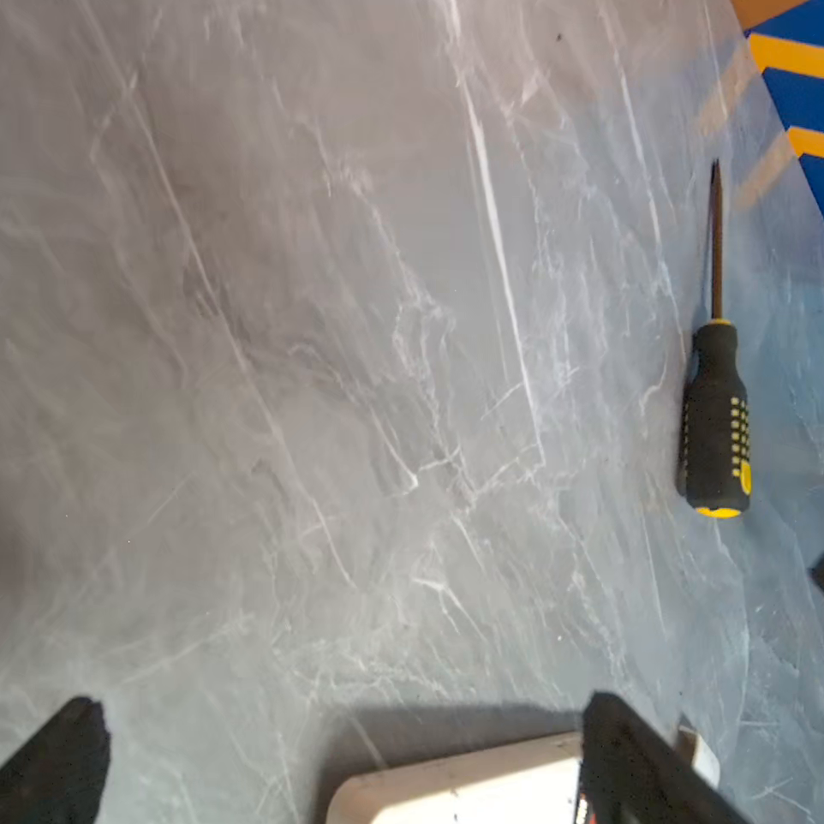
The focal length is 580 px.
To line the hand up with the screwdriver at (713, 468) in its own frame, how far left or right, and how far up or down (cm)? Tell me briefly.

Shift 18.1 centimetres to the right and 6.5 centimetres down.

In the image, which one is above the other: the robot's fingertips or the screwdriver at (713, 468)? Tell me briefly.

In the image, the screwdriver at (713, 468) is above the robot's fingertips.

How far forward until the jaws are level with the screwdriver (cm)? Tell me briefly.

Something like 17.3 centimetres.

